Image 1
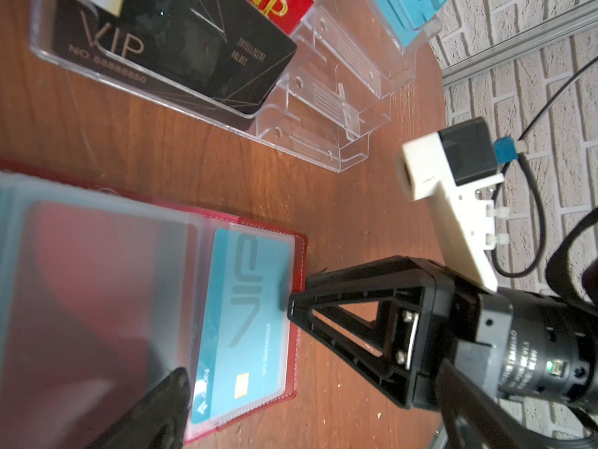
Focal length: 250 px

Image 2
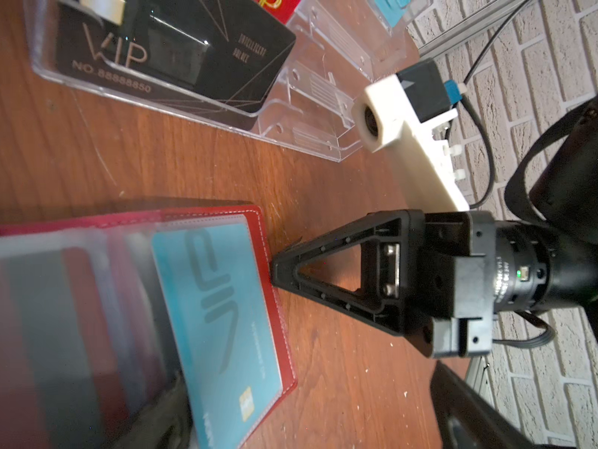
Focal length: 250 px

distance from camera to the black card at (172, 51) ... 10.7 cm
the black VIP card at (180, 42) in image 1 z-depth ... 11.0 cm
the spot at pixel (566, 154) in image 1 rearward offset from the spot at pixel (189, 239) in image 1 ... 37.1 cm
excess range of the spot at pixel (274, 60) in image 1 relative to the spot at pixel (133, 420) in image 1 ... 6.6 cm
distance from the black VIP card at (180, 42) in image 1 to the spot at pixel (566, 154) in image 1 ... 73.3 cm
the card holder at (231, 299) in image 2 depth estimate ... 12.1 cm
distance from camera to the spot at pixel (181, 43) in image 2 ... 10.6 cm
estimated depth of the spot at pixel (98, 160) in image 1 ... 10.8 cm
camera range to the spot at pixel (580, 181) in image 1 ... 48.3 cm
